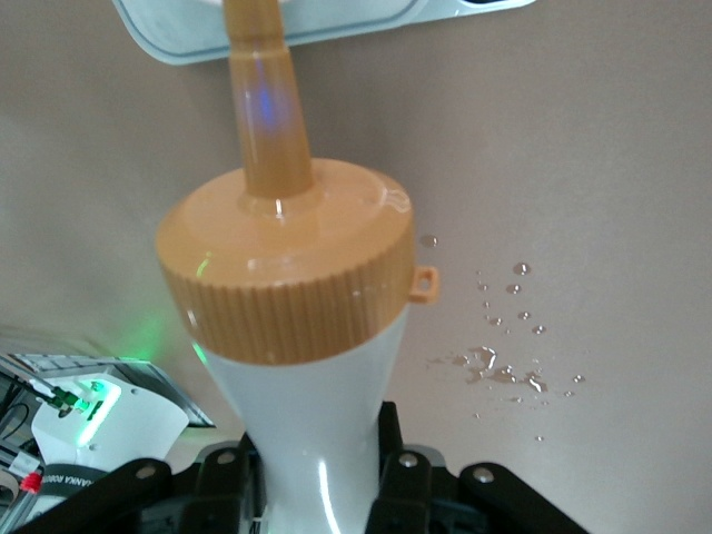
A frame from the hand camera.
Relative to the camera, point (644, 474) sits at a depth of 55 centimeters.
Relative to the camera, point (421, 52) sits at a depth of 23 centimeters.
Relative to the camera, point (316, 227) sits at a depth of 8 centimeters.
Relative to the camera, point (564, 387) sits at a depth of 44 centimeters.
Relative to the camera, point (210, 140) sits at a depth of 29 centimeters.
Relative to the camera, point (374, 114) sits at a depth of 26 centimeters.
